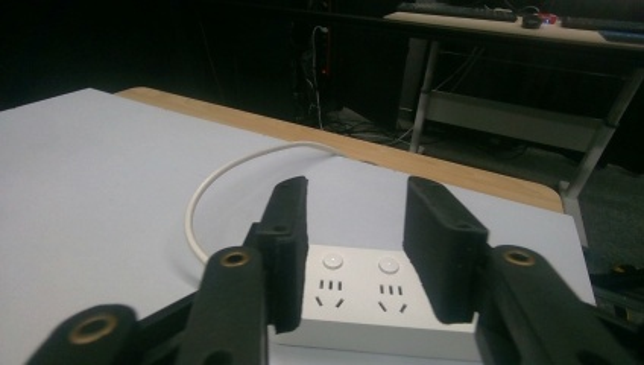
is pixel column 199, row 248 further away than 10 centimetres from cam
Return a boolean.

True

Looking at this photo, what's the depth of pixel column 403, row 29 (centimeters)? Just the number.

102.1

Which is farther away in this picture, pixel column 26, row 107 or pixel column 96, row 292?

pixel column 26, row 107

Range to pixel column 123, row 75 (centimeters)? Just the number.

114.7

